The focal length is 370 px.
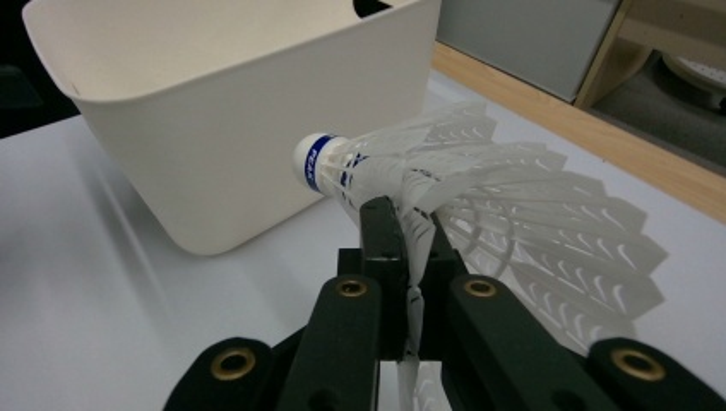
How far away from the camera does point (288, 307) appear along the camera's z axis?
259mm

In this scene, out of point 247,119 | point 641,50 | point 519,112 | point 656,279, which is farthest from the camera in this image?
point 641,50

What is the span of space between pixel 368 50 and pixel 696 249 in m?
0.291

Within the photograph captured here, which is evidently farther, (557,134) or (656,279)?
(557,134)

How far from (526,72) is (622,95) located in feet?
1.461

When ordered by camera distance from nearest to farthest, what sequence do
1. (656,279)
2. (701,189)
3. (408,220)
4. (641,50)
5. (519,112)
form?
(408,220)
(656,279)
(701,189)
(519,112)
(641,50)

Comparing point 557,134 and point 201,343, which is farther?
point 557,134

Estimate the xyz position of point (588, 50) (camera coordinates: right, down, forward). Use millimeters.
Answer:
(766, -525, 1253)

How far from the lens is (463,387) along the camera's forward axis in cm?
6.4

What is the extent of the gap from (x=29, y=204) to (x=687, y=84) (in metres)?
2.151

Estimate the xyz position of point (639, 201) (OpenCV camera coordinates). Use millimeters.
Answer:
(240, -3, 320)

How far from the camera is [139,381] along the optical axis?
0.227m

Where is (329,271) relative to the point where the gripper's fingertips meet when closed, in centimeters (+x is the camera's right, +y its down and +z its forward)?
(-3.3, 4.3, 16.6)

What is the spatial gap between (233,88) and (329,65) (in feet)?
0.206

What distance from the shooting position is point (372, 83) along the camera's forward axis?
0.266 metres

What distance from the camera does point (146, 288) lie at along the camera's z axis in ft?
0.883

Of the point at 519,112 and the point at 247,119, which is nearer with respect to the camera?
the point at 247,119

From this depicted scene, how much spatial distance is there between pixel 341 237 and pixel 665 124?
163.4cm

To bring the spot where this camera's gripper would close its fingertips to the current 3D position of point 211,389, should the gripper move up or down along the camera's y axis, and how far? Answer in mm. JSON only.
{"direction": "down", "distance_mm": 18}

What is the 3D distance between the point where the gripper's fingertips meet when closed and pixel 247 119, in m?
0.139

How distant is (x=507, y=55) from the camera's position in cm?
147.0

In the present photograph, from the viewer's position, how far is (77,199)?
328 mm

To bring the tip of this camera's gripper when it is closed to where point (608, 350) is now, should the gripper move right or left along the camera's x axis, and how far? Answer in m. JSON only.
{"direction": "right", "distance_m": 0.029}

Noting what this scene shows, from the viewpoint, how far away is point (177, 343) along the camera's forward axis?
0.795 feet

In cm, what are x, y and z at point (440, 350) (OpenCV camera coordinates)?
(1.6, 3.0, 7.6)

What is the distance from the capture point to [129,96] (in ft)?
0.558

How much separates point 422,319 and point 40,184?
1.344 feet
